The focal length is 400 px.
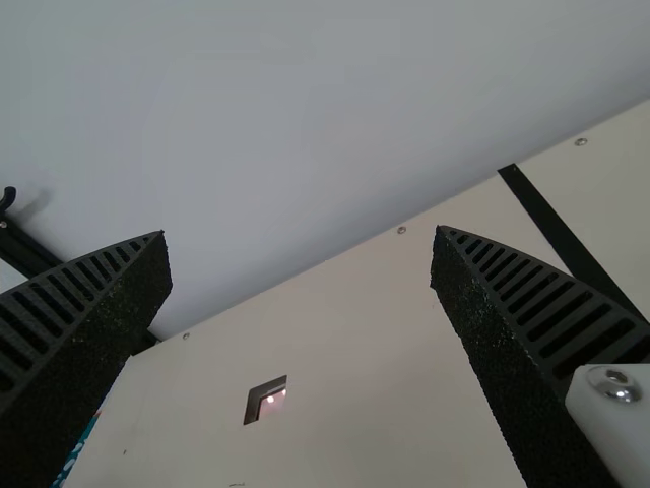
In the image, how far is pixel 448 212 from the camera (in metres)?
0.560

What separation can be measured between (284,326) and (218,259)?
22.3 cm

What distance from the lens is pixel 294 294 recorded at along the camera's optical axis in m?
0.636

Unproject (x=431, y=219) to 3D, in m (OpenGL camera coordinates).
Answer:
(0.151, 0.035, -0.572)

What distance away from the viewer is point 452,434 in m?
0.342

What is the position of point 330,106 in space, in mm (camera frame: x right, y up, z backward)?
(7, 197, -573)

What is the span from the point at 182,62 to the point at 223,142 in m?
0.123

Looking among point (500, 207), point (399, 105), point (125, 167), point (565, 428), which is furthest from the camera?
point (125, 167)

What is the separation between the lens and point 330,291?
586 mm

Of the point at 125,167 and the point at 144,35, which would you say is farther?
the point at 125,167

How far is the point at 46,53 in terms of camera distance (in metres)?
0.546

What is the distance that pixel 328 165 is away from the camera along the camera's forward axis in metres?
0.625

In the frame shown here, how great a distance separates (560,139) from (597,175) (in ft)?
0.488

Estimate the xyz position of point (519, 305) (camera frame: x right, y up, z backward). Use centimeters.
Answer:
(4.1, -1.3, -8.4)

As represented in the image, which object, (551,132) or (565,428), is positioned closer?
(565,428)

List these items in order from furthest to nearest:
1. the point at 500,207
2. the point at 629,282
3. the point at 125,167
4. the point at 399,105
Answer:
the point at 125,167, the point at 399,105, the point at 500,207, the point at 629,282

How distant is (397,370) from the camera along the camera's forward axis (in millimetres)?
421

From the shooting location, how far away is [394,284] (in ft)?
1.704

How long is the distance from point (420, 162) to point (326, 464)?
433 mm

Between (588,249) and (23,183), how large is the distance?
824 millimetres

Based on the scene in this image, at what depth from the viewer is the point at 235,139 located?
1.993ft

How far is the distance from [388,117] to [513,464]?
1.479ft
